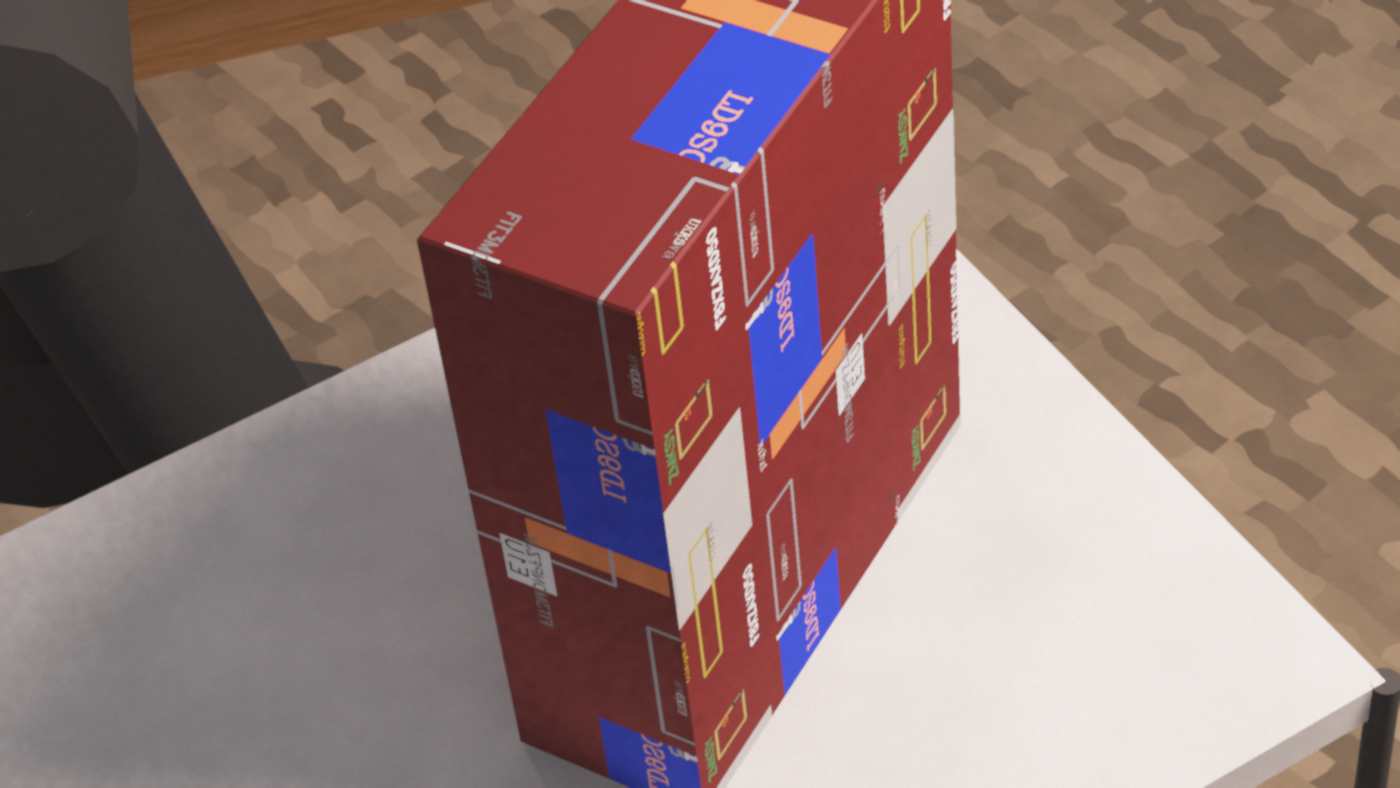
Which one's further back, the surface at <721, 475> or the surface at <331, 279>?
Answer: The surface at <331, 279>.
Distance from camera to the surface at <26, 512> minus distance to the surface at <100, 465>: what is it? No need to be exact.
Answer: Roughly 1.0 meters.
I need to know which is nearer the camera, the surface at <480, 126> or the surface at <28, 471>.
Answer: The surface at <28, 471>.
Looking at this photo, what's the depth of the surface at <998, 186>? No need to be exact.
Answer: Roughly 2.4 meters.
